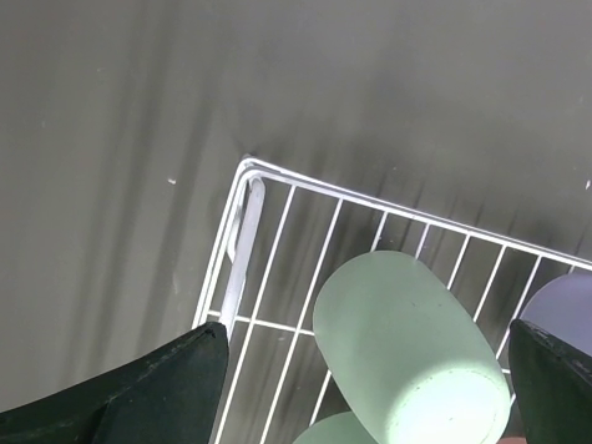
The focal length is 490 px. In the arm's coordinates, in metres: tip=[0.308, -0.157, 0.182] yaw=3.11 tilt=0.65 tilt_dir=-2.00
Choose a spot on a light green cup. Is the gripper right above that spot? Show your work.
Light green cup: pixel (415, 369)
Going straight down, the gripper lands at: (293, 231)
Error right in the picture: about 0.024 m
Error up in the picture: about -0.026 m
Picture right, in the arm's axes = (cos(yaw), sin(yaw)) = (cos(3.11), sin(3.11)) = (-1.000, 0.032)
Picture up, in the arm's axes = (-sin(yaw), cos(yaw)) = (-0.032, -1.000)
Move = error right * picture right + error up * picture up = 0.024 * (-1.000, 0.032) + (-0.026) * (-0.032, -1.000) = (-0.023, 0.027) m
Target = tip + move = (0.308, -0.157) + (-0.023, 0.027) = (0.285, -0.130) m
Distance to move = sqrt((-0.023)^2 + 0.027^2) = 0.035 m
Lined up (within 0.02 m)? 0.035 >= 0.02, so no
